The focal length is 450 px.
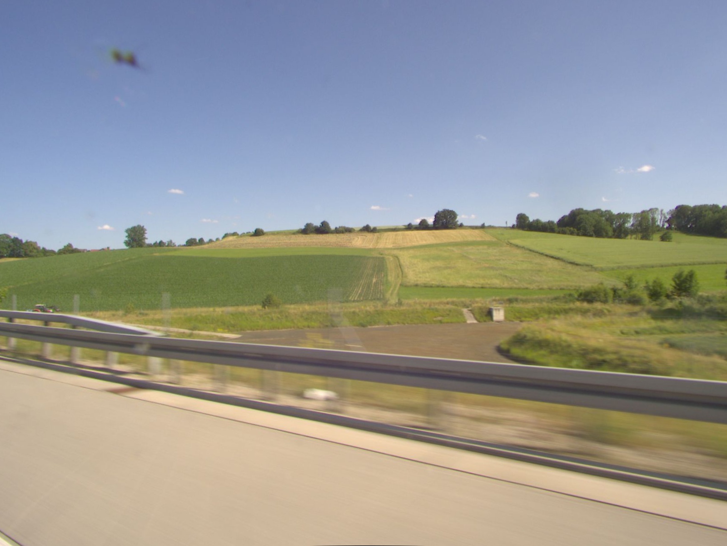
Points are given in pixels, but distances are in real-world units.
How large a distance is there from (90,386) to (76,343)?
191 cm

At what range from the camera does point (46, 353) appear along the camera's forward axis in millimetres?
9527

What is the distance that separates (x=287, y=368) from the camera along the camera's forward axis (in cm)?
539

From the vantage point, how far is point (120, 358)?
347 inches

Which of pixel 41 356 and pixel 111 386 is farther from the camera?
pixel 41 356

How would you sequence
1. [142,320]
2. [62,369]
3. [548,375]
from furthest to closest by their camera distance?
[142,320] > [548,375] > [62,369]

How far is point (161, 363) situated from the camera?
811 cm

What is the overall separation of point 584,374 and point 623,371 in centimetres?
353

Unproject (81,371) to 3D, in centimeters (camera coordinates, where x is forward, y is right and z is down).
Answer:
(787, -498, 167)

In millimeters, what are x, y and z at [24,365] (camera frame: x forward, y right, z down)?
(8624, -6556, 1721)

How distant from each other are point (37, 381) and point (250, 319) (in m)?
73.4

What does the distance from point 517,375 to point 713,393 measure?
1714cm

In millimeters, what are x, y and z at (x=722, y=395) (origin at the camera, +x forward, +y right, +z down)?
(23585, 19142, 6252)

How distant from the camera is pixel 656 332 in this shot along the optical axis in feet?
174

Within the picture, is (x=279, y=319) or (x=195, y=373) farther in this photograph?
(x=279, y=319)

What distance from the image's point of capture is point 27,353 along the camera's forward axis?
9573mm

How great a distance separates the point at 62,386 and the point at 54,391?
0.37 metres

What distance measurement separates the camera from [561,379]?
125ft

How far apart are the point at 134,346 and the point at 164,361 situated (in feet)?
3.91

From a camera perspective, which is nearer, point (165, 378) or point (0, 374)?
point (165, 378)

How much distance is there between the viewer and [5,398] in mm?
6032

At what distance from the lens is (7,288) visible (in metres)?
28.0

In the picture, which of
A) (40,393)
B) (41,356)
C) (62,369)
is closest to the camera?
(40,393)
